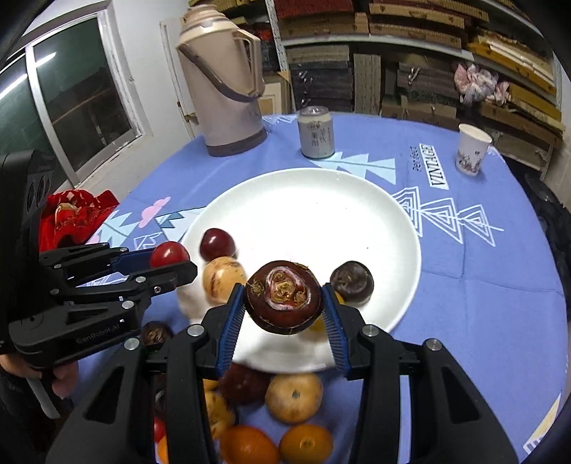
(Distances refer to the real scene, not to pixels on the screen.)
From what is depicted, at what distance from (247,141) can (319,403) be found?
498 millimetres

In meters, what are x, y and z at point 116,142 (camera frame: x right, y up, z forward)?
(-1.066, 0.595, 1.016)

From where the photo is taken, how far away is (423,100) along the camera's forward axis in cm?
87.4

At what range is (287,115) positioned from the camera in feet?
1.95

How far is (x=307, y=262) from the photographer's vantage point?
0.761 ft

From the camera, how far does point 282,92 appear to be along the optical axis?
1152mm

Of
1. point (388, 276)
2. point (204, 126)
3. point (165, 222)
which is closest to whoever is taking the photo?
point (388, 276)

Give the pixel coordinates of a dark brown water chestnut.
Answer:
(284, 296)

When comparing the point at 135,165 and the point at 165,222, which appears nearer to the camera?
the point at 165,222

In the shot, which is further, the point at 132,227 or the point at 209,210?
the point at 132,227

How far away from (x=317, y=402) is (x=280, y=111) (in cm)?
142.3

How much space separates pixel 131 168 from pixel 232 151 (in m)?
1.07

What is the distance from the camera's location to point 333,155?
1.303 feet

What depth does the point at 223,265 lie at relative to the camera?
19.8 cm

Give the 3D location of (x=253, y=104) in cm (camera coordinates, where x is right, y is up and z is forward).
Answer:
(-6.5, 29.9, 43.7)

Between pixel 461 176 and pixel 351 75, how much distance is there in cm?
109.1

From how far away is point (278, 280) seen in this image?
0.11 m

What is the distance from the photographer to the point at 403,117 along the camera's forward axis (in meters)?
1.01
